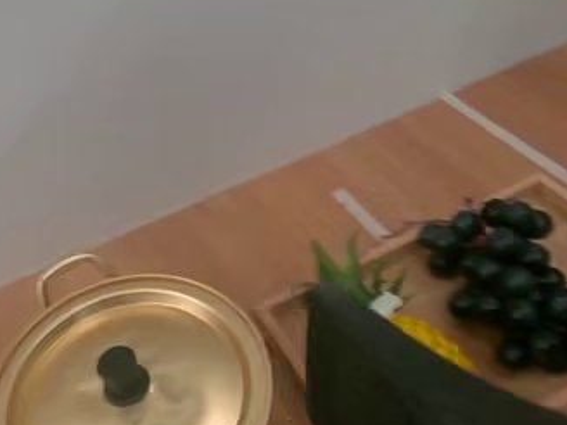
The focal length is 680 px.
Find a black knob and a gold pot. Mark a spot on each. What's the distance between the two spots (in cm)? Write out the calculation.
Black knob: at (125, 379), depth ≈ 36.8 cm
Gold pot: at (125, 417), depth ≈ 37.5 cm
Gap across the image ≈ 2.3 cm
Depth gap = 37.5 - 36.8 = 0.7 cm
Straight-line distance = sqrt(gap across the image^2 + depth gap^2) = sqrt(2.3^2 + 0.7^2) = 2.4 cm
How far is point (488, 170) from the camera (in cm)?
58.8
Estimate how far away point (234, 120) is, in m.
0.58
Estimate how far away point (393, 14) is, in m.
0.59
